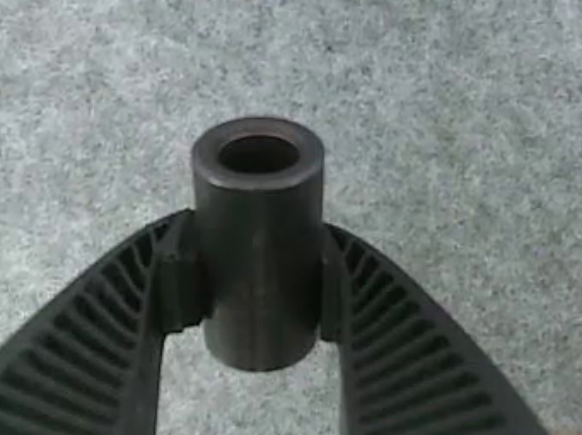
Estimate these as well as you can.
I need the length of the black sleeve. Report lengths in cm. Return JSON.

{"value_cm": 4.2}

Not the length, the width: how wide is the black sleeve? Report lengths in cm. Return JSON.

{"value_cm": 2.0}

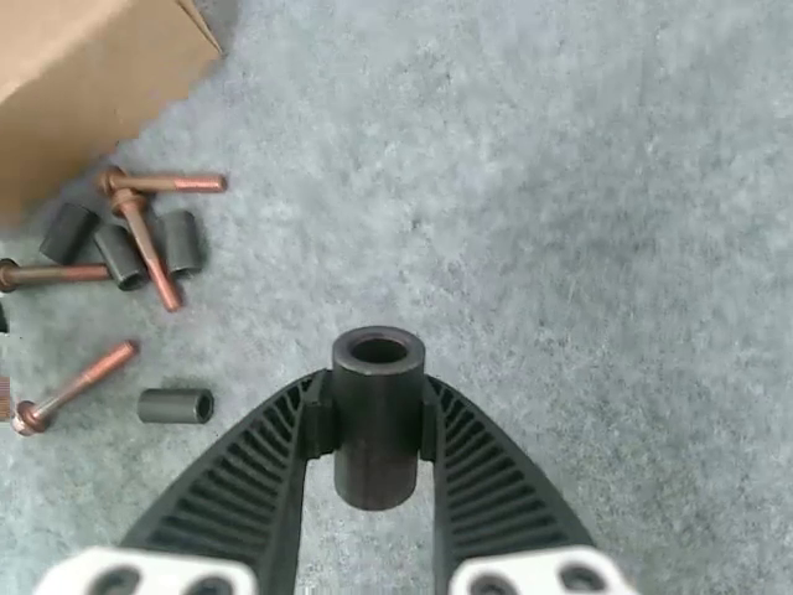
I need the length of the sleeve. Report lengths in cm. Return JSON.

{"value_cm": 4.3}

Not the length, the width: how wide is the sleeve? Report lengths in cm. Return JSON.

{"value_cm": 2.0}

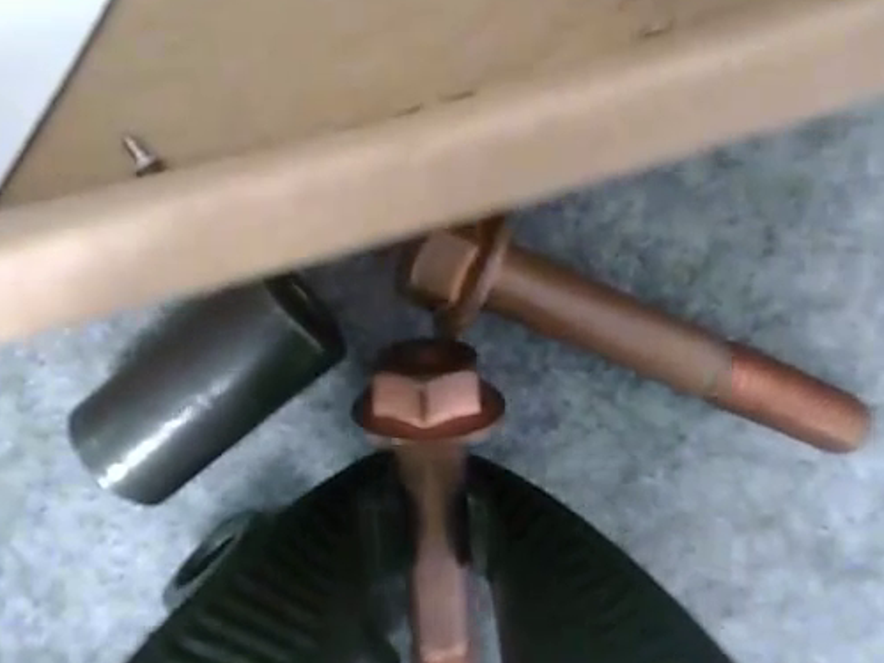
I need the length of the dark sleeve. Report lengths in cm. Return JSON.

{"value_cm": 3.7}

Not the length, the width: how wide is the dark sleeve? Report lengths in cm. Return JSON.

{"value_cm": 1.8}

